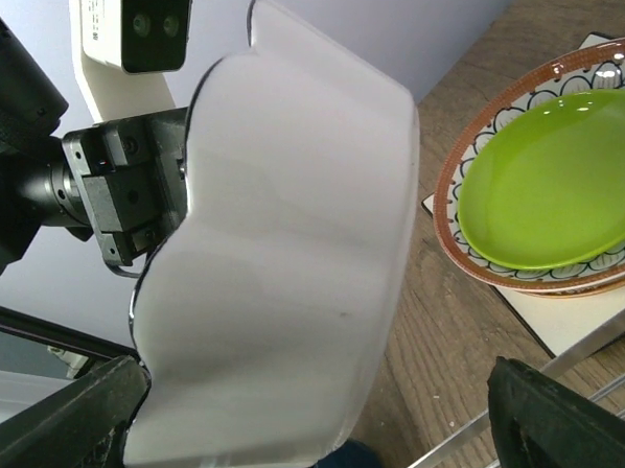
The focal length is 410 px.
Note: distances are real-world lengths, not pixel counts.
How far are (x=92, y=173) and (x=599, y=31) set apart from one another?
1.505 ft

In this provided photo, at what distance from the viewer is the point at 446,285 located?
391 mm

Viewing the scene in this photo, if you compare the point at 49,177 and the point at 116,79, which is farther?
the point at 49,177

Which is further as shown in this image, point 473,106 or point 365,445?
point 473,106

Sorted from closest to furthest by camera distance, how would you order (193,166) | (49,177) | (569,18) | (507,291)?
1. (193,166)
2. (49,177)
3. (507,291)
4. (569,18)

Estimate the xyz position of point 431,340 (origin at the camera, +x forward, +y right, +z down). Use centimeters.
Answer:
(37.7, 11.0, 9.8)

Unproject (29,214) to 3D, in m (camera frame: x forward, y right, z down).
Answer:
(0.248, -0.174, -0.012)

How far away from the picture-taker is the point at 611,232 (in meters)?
0.256

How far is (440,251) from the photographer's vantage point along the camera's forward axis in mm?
416

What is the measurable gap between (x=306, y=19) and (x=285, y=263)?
550mm

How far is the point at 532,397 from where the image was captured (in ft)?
0.248

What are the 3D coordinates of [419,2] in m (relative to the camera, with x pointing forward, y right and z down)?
(0.556, 0.147, -0.318)

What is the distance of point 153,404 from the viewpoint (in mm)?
79

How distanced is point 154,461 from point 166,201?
0.437ft

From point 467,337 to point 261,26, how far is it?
12.85 inches

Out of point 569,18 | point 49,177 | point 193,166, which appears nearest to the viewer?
point 193,166

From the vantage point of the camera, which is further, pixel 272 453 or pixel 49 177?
pixel 49 177

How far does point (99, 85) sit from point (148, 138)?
0.037 m

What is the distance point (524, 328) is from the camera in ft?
1.034

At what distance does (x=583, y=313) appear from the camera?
267 millimetres

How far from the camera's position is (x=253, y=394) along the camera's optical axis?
0.269 feet

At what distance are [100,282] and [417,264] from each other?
587 millimetres

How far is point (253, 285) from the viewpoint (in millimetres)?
77
